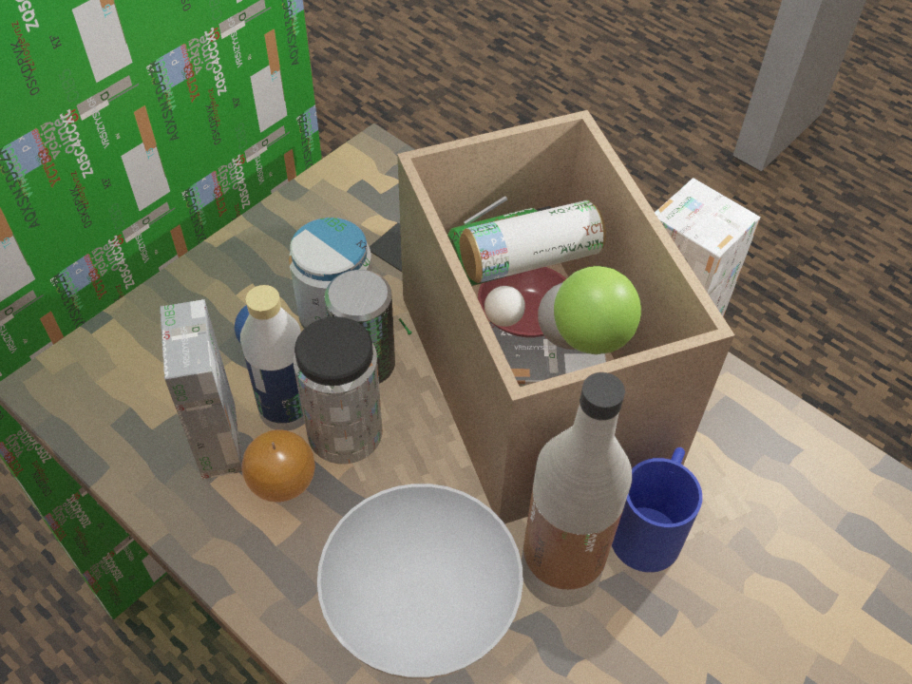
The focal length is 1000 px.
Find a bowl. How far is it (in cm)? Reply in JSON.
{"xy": [420, 580], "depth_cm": 93.4}
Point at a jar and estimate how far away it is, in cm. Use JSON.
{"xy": [339, 389], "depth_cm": 90.3}
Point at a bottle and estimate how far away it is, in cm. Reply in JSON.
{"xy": [272, 358], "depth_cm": 93.2}
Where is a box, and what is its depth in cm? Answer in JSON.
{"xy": [200, 388], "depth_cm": 87.9}
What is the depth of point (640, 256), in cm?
95.4
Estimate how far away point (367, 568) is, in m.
0.931
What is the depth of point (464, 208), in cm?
104.3
